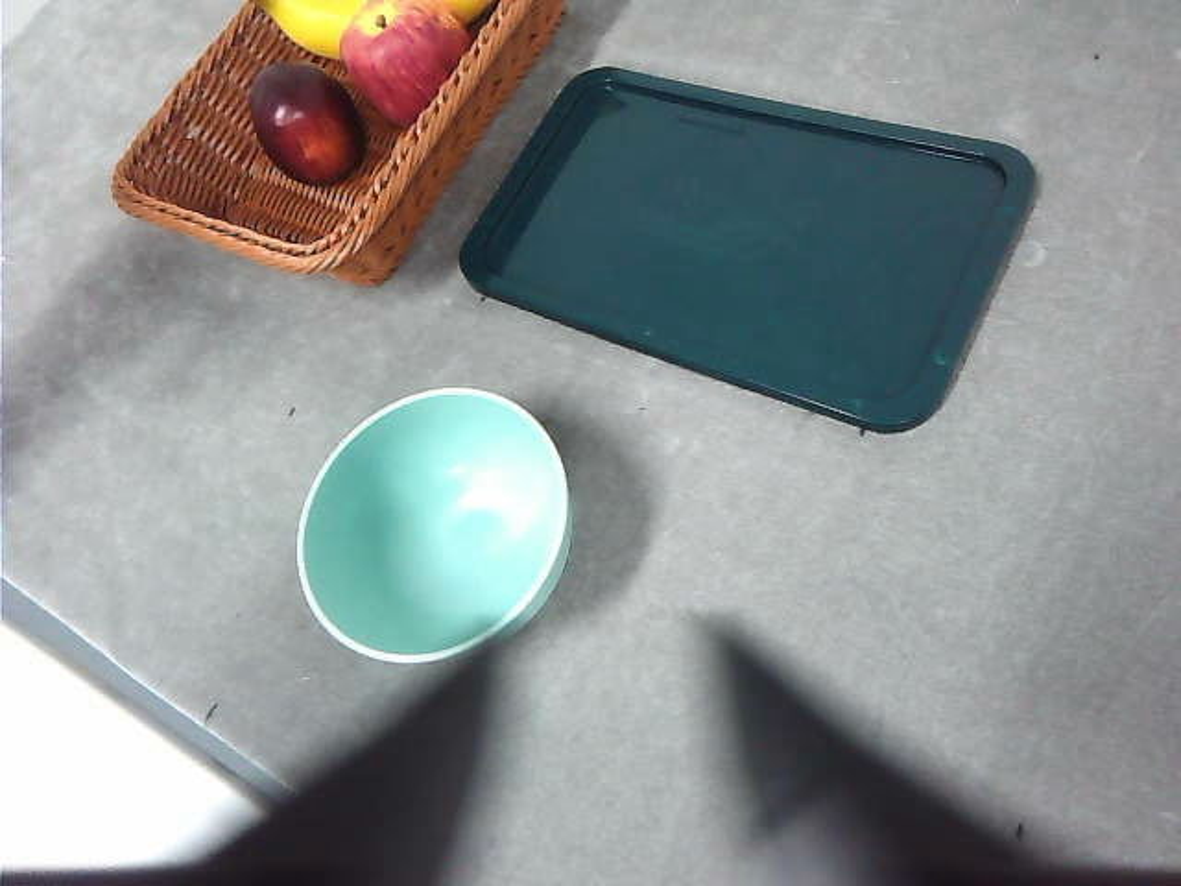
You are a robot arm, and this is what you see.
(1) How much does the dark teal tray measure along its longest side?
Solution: That's around 267 mm.
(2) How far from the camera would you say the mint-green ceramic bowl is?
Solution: The camera is 394 mm from the mint-green ceramic bowl.
